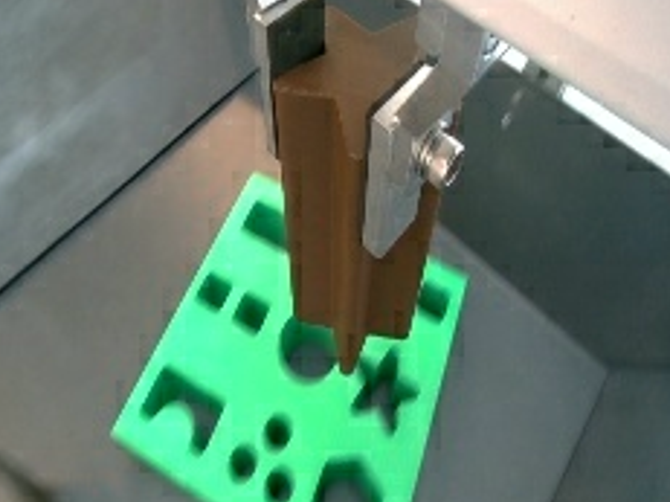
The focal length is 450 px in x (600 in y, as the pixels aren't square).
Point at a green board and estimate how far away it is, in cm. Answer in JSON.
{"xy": [245, 407], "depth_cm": 36.9}
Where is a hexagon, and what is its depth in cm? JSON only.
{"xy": [346, 497], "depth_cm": 38.5}
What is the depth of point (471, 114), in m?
0.43
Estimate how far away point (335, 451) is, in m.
0.35
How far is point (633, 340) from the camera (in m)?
0.41
